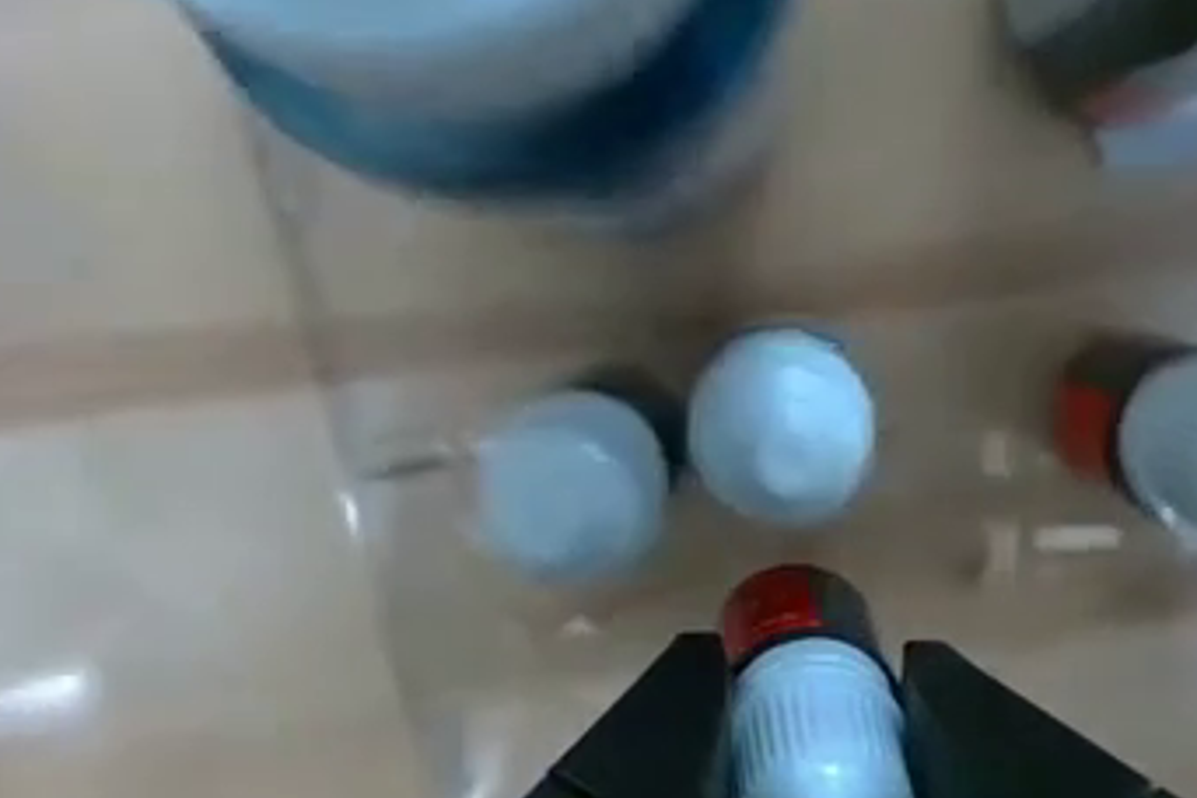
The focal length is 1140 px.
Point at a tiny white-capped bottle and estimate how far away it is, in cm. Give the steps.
Pixel: (579, 453)
Endpoints: (477, 477), (673, 477)
Apparent size = 673 - 477 = 196 px
True size ~ 1.8 cm
Distance from the camera = focal length * true size / apparent size = 1140 * 1.8 / 196 = 10.5 cm
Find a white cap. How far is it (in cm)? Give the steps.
Pixel: (782, 425)
Endpoints: (782, 330), (782, 523)
Apparent size = 523 - 330 = 193 px
True size ~ 1.7 cm
Distance from the camera = focal length * true size / apparent size = 1140 * 1.7 / 193 = 10.0 cm
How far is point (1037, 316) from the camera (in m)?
0.140
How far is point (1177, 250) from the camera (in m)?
0.138
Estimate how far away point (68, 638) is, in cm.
14.9
